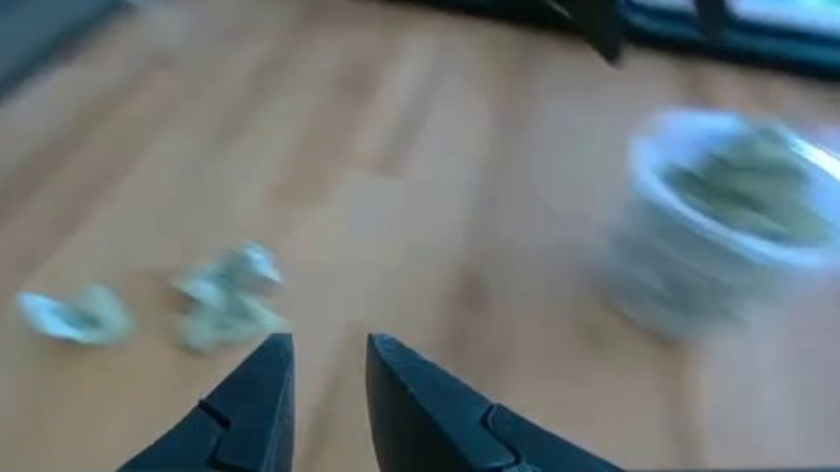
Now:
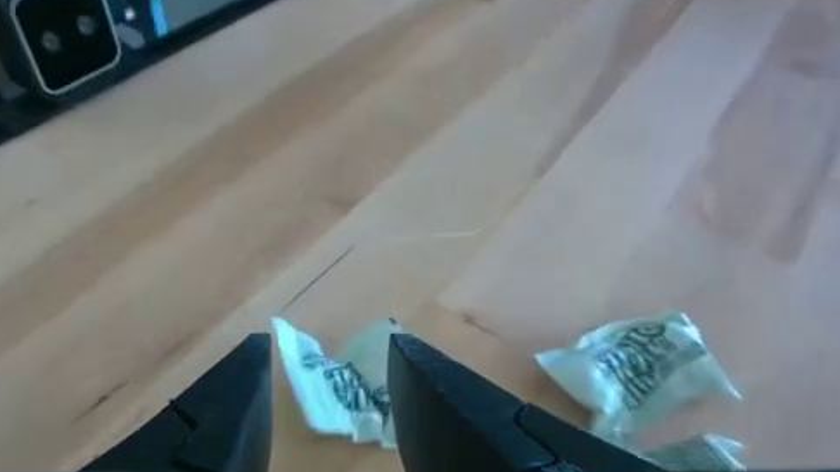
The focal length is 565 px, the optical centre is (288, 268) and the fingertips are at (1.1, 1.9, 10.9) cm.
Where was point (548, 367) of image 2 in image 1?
[179, 285]
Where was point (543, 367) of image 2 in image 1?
[176, 285]
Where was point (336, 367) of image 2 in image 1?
[65, 310]
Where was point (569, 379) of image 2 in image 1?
[191, 289]
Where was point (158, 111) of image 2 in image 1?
out of view
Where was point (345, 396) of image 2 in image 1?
[71, 322]
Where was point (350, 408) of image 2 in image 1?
[74, 327]
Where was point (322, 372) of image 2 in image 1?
[57, 313]
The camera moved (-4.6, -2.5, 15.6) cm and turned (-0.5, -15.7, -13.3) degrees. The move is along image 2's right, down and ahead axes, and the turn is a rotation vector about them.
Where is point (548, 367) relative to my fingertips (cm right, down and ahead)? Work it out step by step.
Match in image 1: (179, 285)
Lens distortion: small
With the camera's turn undone = (179, 285) rotated by (0.5, 15.7, 13.3) degrees = (333, 273)
Shift in x = 333 - 548 = -215 px
Pixels from centre = 333 - 288 = 45 px
Depth = (focal length · move right - pixels from centre · move ahead) / shift = (565 · (-4.6) - 45 · 15.6) / (-215) = (-2599 - 702) / (-215) = -3301 / (-215) = 15.4 cm
Right of the camera = (x - centre x) · depth / focal length = (548 - 288) · 15.4 / 565 = 7.1 cm
Down from the camera = (y - centre y) · depth / focal length = (367 - 268) · 15.4 / 565 = 2.7 cm
From the fingertips = (right, down, depth) - fingertips = (7.1, 2.7, 15.4) - (1.1, 1.9, 10.9) = (6.0, 0.8, 4.5) cm
If I closed now, would that point be between the fingertips? no
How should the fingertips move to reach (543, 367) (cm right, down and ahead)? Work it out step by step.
Match in image 1: (176, 285)
Lens distortion: small
With the camera's turn undone = (176, 285) rotated by (0.5, 15.7, 13.3) degrees = (331, 272)
Shift in x = 331 - 543 = -212 px
Pixels from centre = 331 - 288 = 43 px
Depth = (focal length · move right - pixels from centre · move ahead) / shift = (565 · (-4.6) - 43 · 15.6) / (-212) = (-2599 - 670.8) / (-212) = -3269.8 / (-212) = 15.4 cm
Right of the camera = (x - centre x) · depth / focal length = (543 - 288) · 15.4 / 565 = 7.0 cm
Down from the camera = (y - centre y) · depth / focal length = (367 - 268) · 15.4 / 565 = 2.7 cm
From the fingertips = (right, down, depth) - fingertips = (7.0, 2.7, 15.4) - (1.1, 1.9, 10.9) = (5.9, 0.8, 4.5) cm
If I closed now, would that point be between the fingertips? no
